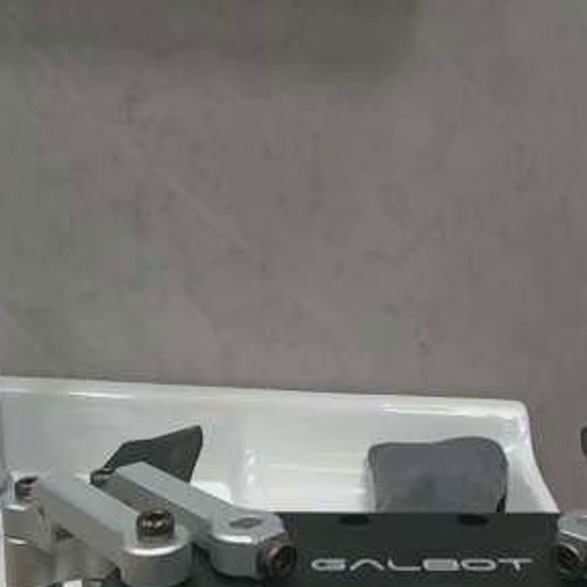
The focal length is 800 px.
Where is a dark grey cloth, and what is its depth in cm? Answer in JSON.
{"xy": [461, 473], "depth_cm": 54.0}
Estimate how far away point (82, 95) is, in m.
0.570
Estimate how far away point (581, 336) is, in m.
0.631
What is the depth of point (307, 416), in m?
0.606
